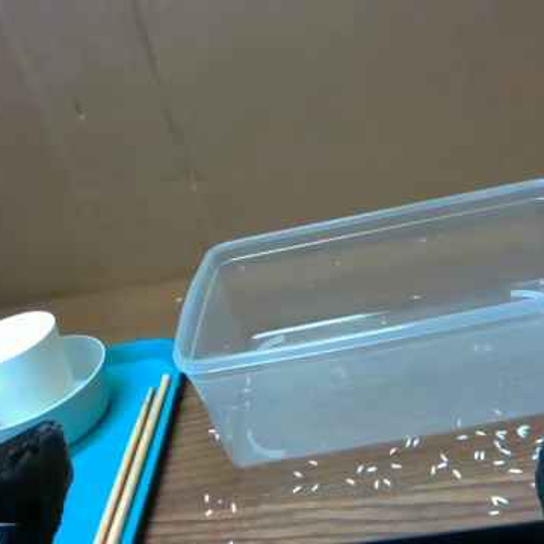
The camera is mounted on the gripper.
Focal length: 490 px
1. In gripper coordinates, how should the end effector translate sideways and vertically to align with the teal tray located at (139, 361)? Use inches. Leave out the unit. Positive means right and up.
[-6.3, -8.3]
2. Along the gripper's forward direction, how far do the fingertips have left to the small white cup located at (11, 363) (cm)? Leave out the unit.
22.1
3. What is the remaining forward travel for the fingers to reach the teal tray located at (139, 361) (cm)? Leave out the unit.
32.6
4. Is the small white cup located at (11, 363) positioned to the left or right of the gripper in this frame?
left
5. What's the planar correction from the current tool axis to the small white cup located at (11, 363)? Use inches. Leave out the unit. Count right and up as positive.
[-8.4, -5.4]
